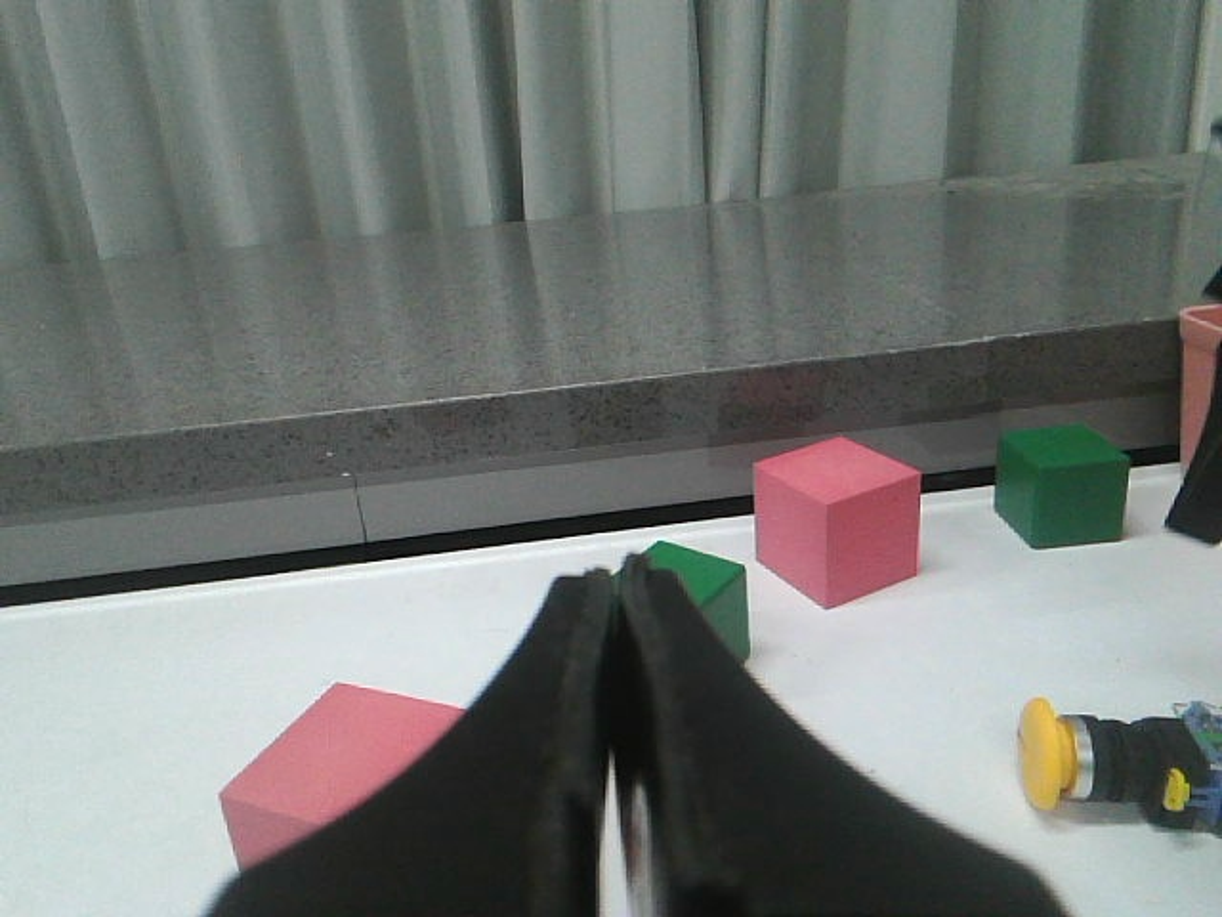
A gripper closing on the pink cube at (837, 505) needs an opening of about 0.08 m.
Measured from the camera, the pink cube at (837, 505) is 0.45 m away.
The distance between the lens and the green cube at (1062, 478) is 0.49 m.
